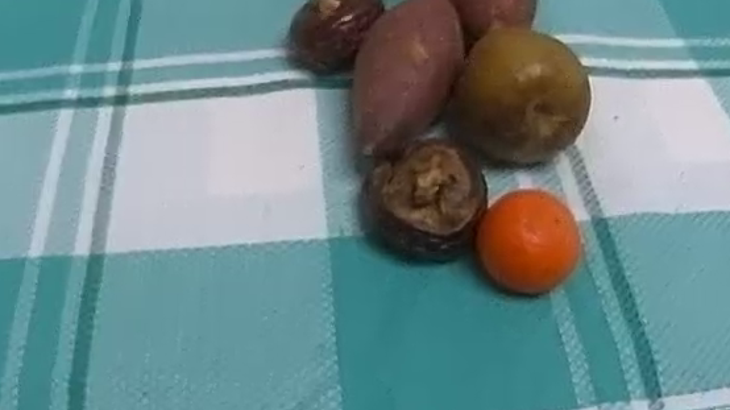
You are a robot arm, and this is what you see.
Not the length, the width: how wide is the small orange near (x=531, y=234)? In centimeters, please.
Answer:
~3.2 cm
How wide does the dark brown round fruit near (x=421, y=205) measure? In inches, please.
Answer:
~1.6 in
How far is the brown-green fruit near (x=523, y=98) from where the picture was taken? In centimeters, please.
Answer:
~27.0 cm
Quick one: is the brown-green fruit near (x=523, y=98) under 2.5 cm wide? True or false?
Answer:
false
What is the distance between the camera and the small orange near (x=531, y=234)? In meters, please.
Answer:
~0.244 m
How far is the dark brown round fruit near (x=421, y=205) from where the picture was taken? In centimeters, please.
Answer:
~25.5 cm
